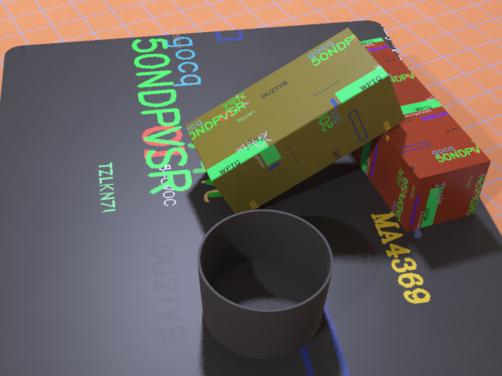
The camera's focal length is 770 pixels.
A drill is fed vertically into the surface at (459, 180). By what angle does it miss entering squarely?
90°
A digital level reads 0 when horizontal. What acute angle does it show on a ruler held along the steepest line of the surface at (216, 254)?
87°
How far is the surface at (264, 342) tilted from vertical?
3°
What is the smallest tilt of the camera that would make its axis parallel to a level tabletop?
43°
